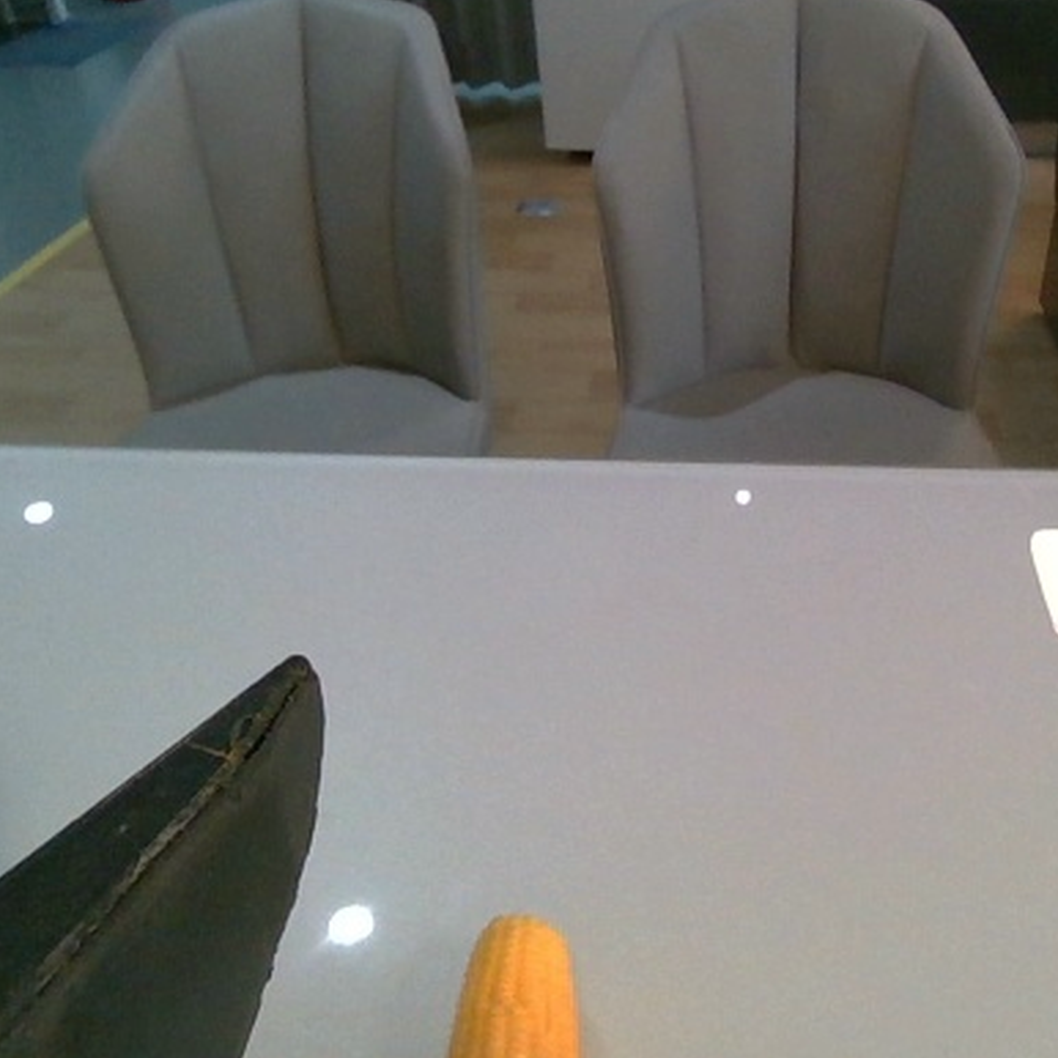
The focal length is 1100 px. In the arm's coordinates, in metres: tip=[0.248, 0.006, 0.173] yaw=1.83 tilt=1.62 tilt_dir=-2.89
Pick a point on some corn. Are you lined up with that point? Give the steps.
Corn: pixel (519, 1037)
Spot straight below the gripper: below the image
Error right in the image ≈ -0.072 m
Error up in the image ≈ 0.163 m
Image right, in the arm's axes = (cos(yaw), sin(yaw)) = (cos(1.83), sin(1.83)) = (-0.256, 0.967)
Image up, in the arm's axes = (-sin(yaw), cos(yaw)) = (-0.967, -0.256)
Move = error right · image right + error up · image up = -0.072 · (-0.256, 0.967) + 0.163 · (-0.967, -0.256) = (-0.139, -0.111) m
Target = tip + move = (0.248, 0.006) + (-0.139, -0.111) = (0.109, -0.105) m
Length of the move = √((-0.139)² + (-0.111)²) = 0.178 m
Lined up (within 0.02 m)? 0.178 ≥ 0.02, so no
